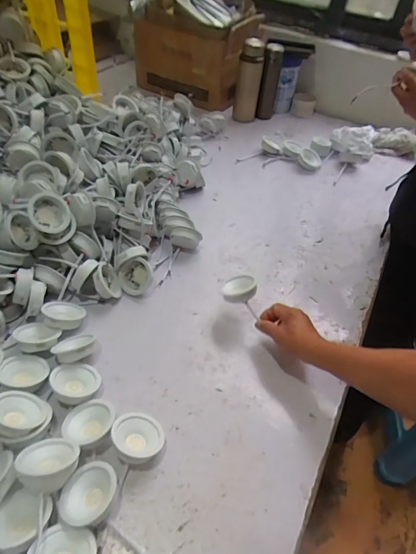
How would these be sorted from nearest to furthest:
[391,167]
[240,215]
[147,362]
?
[147,362] → [240,215] → [391,167]

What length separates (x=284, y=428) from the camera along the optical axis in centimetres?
58.3

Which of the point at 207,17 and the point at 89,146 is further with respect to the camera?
the point at 207,17

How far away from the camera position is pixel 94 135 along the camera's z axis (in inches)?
32.99

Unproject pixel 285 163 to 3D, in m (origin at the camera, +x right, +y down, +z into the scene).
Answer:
(0.229, -0.335, 1.121)

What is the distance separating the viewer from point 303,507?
20.27 inches

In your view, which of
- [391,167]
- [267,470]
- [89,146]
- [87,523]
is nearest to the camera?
[87,523]

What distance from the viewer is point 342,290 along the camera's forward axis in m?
0.78

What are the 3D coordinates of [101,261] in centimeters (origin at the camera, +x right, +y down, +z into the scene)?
(-20.0, -3.0, 71.6)

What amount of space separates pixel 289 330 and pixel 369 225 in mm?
498

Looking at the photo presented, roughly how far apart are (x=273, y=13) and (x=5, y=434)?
1.44 metres

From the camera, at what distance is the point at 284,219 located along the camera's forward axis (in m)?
0.94

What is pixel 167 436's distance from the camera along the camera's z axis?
55.9cm

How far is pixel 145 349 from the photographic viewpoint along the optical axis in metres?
0.66

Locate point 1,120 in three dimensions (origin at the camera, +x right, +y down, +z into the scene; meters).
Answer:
(-0.398, -0.304, 0.731)

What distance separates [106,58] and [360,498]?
1.89 m

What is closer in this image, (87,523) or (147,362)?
(87,523)

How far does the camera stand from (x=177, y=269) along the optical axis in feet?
2.59

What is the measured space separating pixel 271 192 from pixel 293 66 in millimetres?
539

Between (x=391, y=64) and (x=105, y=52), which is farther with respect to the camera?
(x=105, y=52)

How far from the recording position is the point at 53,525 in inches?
18.11

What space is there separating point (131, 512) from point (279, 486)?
197 mm

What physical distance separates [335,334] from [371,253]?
0.870 feet
